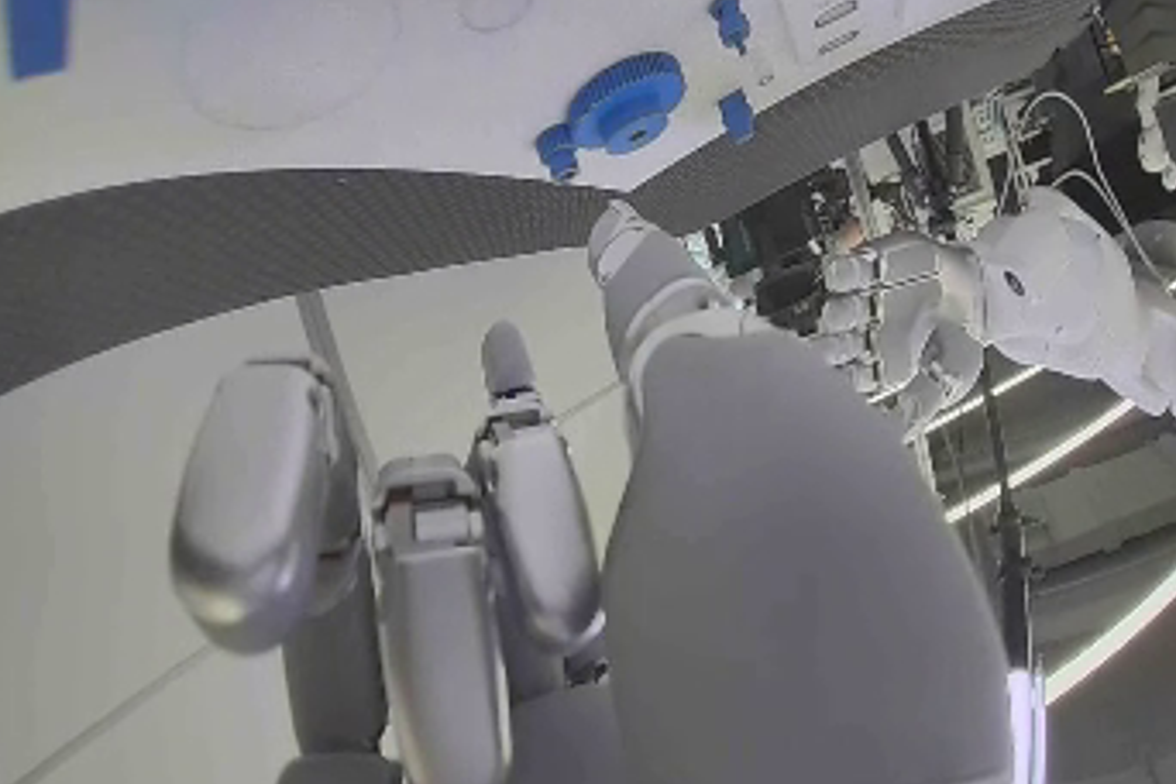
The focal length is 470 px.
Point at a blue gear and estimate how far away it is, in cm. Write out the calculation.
Pixel: (617, 111)
Edge pixels: (574, 132), (682, 79)
Size in pixels = sqrt((682 - 574)**2 + (132 - 79)**2) = 120 px
True size ~ 5.7 cm
Depth = focal length * true size / size in pixels = 470 * 5.7 / 120 = 22.3 cm
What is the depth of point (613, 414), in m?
1.539
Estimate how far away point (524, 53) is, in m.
0.157
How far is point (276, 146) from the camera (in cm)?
12.8
